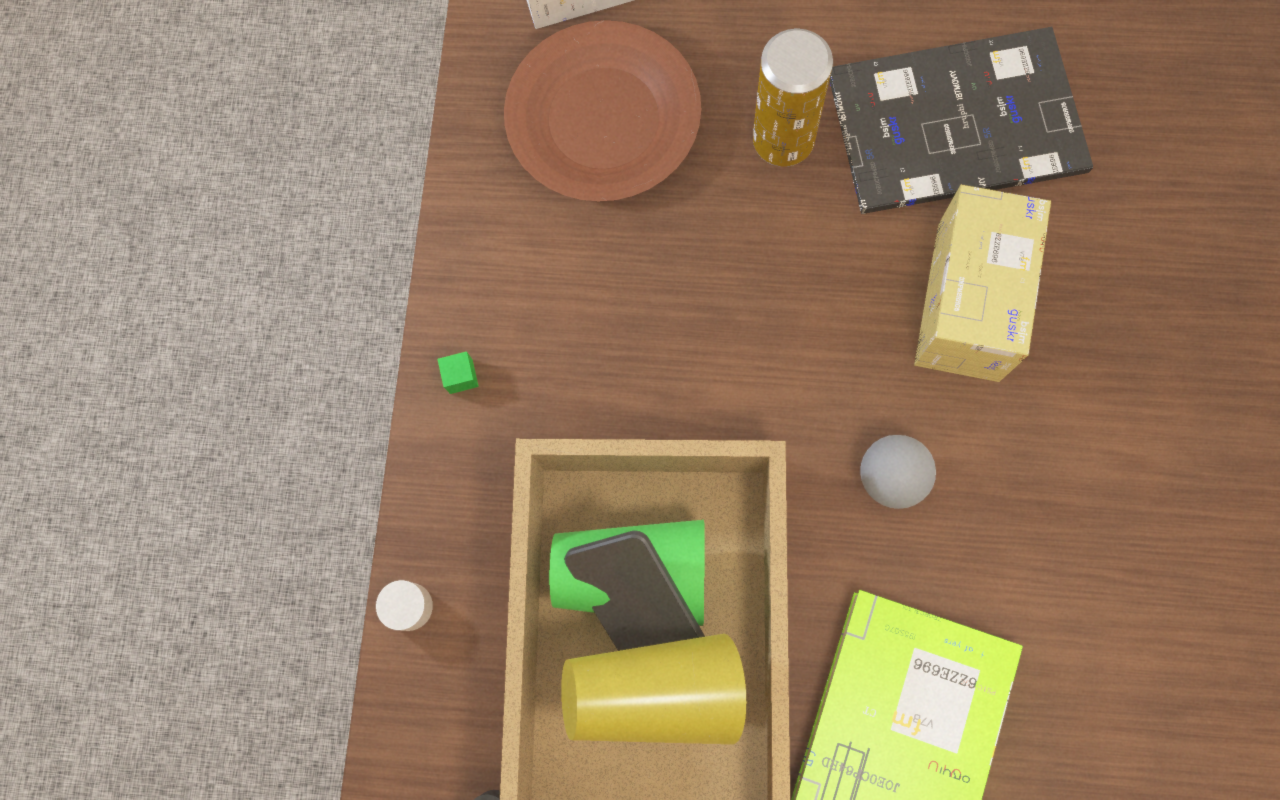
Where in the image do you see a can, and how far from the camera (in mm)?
(791, 96), 820 mm

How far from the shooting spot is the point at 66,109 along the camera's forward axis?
6.382ft

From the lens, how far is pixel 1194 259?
905mm

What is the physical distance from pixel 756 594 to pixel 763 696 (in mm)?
77

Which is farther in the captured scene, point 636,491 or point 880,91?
point 880,91

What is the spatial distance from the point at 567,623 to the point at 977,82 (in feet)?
1.864

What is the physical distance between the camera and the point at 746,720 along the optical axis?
836mm

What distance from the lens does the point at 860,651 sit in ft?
2.682

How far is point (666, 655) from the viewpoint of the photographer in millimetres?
740

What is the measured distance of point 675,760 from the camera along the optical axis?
2.730 feet

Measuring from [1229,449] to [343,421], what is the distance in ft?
4.336

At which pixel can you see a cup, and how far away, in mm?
(657, 694), 722 mm

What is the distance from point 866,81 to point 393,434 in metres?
0.500

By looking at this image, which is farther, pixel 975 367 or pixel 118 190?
pixel 118 190

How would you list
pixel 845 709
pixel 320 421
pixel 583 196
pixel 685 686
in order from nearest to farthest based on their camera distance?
1. pixel 685 686
2. pixel 845 709
3. pixel 583 196
4. pixel 320 421

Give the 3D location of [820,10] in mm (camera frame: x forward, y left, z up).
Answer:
(974, -160, 345)

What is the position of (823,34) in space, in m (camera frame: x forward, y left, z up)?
(0.968, -0.161, 0.321)

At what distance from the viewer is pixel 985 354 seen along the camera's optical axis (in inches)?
32.66

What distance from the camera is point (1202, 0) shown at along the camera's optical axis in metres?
0.958
